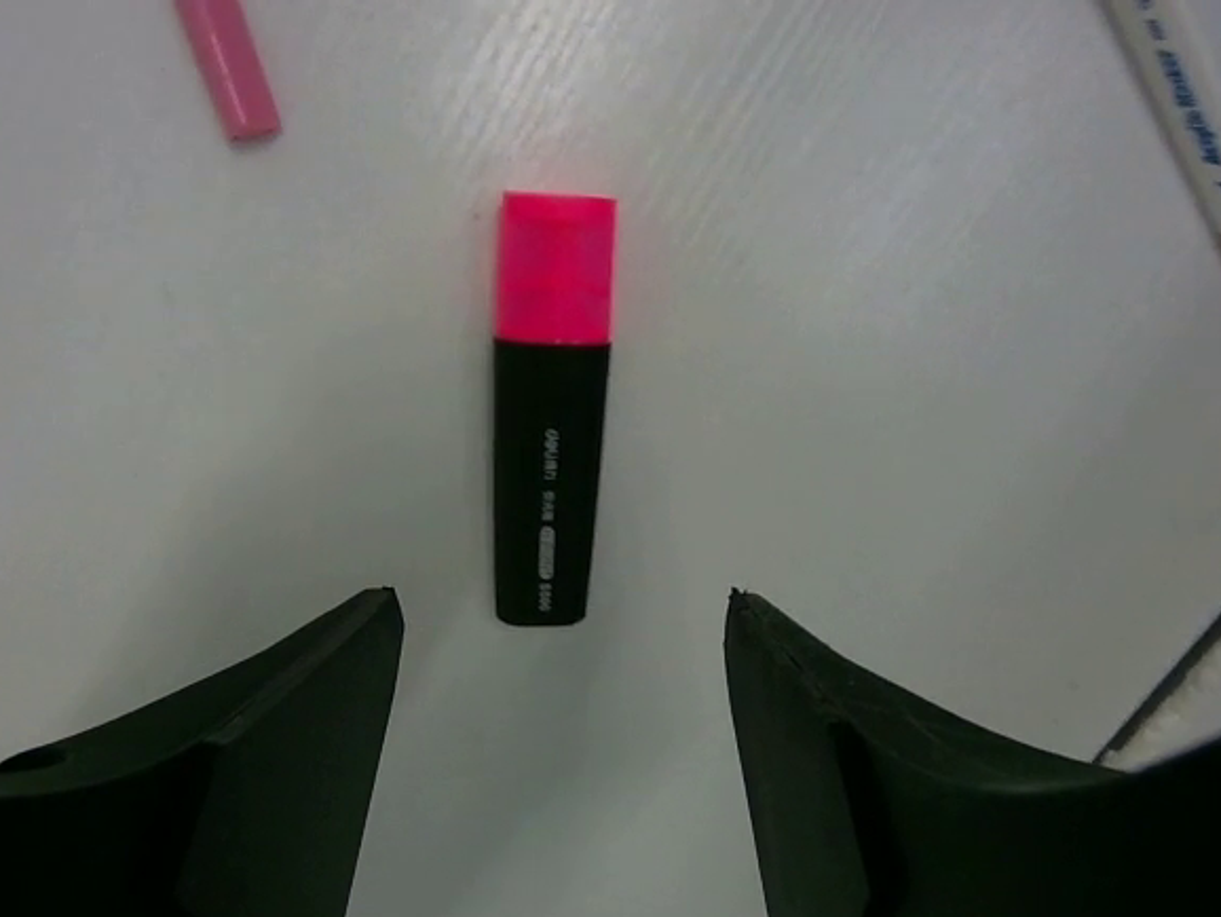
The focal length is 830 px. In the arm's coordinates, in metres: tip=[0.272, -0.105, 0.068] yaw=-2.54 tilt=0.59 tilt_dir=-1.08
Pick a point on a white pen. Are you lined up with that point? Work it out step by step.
White pen: pixel (1184, 83)
Spot straight below the gripper: (547, 522)
Gap right in the image ≈ 0.154 m
Gap up in the image ≈ 0.101 m
Image right, in the arm's axes = (cos(yaw), sin(yaw)) = (cos(-2.54), sin(-2.54)) = (-0.824, -0.566)
Image up, in the arm's axes = (-sin(yaw), cos(yaw)) = (0.566, -0.824)
Move = gap right × image right + gap up × image up = 0.154 × (-0.824, -0.566) + 0.101 × (0.566, -0.824) = (-0.070, -0.170) m
Goal = tip + move = (0.272, -0.105) + (-0.070, -0.170) = (0.202, -0.275) m
Distance to move = √((-0.070)² + (-0.170)²) = 0.184 m
Lined up (within 0.02 m)? 0.184 ≥ 0.02, so no
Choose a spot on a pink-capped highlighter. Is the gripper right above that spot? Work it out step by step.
Pink-capped highlighter: pixel (554, 265)
Spot straight below the gripper: (547, 522)
Gap right in the image ≈ 0.003 m
Gap up in the image ≈ 0.060 m
Image right, in the arm's axes = (cos(yaw), sin(yaw)) = (cos(-2.54), sin(-2.54)) = (-0.824, -0.566)
Image up, in the arm's axes = (-sin(yaw), cos(yaw)) = (0.566, -0.824)
Move = gap right × image right + gap up × image up = 0.003 × (-0.824, -0.566) + 0.060 × (0.566, -0.824) = (0.031, -0.051) m
Goal = tip + move = (0.272, -0.105) + (0.031, -0.051) = (0.303, -0.156) m
Distance to move = √(0.031² + (-0.051)²) = 0.060 m
Lined up (within 0.02 m)? 0.060 ≥ 0.02, so no
